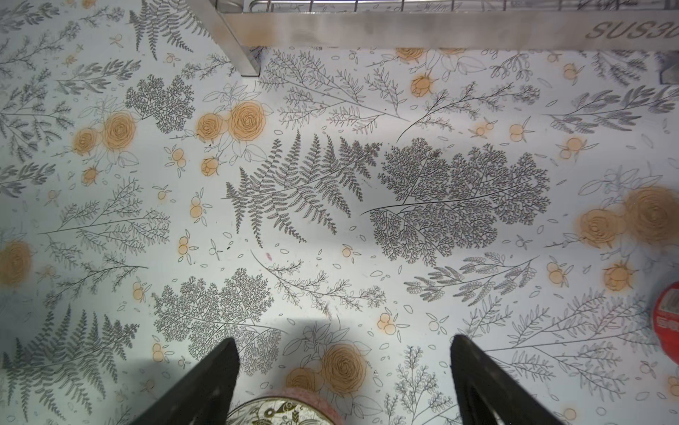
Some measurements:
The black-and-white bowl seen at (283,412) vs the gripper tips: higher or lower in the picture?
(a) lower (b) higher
(a) lower
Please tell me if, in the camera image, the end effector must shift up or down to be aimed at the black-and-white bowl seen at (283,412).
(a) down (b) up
(a) down
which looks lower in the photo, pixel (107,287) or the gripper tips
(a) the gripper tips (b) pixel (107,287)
(a) the gripper tips
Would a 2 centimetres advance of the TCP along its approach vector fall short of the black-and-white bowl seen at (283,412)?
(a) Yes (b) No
(a) Yes
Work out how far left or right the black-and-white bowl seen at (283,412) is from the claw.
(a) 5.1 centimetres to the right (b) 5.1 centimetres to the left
(b) 5.1 centimetres to the left
